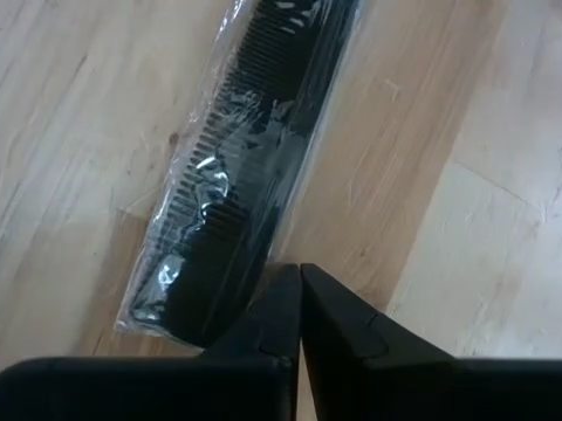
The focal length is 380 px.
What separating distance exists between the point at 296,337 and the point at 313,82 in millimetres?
79

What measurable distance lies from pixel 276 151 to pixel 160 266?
0.046 meters

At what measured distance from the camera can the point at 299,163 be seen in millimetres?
114

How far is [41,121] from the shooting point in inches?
3.93

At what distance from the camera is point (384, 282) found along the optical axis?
12.4cm

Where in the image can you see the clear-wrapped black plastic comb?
[232, 176]

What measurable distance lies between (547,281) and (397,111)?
8.5 centimetres

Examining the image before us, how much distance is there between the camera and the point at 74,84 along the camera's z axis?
10.2cm

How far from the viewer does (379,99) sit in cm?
12.6

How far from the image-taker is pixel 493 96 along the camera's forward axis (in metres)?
0.137

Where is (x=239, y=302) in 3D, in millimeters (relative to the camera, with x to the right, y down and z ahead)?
(-12, 26, 106)

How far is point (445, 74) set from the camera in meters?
0.132

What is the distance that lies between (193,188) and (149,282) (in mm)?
28

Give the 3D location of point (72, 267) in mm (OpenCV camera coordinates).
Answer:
(-57, 15, 101)

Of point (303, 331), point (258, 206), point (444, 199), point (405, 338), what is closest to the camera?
point (405, 338)

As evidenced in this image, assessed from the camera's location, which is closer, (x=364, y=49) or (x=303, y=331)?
(x=303, y=331)

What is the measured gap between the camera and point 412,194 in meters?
0.128

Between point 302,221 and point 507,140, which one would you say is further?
point 507,140
